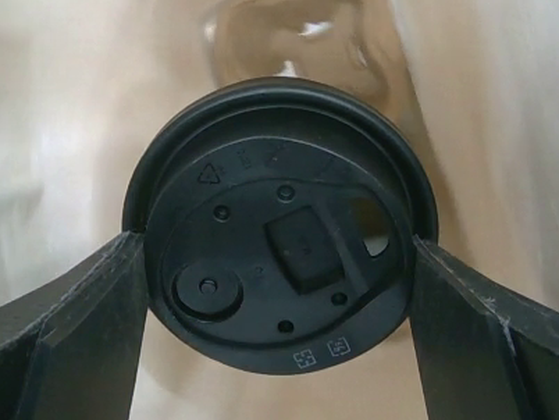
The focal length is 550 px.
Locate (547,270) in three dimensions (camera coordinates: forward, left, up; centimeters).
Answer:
(33.9, -16.8, -3.8)

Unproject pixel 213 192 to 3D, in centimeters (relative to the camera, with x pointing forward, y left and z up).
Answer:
(13.5, 1.6, 0.4)

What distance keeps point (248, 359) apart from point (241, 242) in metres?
0.04

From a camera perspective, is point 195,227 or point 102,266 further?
point 195,227

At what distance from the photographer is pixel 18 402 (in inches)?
2.98

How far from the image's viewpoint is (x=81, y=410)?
0.10 m

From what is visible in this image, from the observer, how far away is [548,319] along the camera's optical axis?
0.09 metres

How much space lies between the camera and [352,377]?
38.3 centimetres

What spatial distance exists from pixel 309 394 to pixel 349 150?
299 mm

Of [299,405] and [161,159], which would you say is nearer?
[161,159]

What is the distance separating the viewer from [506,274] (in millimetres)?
344

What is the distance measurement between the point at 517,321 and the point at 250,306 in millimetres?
76

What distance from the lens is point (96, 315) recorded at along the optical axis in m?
0.10

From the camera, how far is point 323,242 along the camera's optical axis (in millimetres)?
140

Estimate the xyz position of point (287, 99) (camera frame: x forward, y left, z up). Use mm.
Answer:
(138, -2, 28)

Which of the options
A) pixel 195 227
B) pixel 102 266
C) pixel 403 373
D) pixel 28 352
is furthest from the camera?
pixel 403 373

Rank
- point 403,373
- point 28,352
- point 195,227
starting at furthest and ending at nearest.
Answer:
point 403,373 > point 195,227 > point 28,352

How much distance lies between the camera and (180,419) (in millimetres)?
398

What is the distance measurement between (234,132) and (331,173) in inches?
1.01

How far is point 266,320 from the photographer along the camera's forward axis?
0.489 ft

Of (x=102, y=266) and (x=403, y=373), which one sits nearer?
(x=102, y=266)

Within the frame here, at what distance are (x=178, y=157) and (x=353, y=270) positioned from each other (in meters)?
0.05
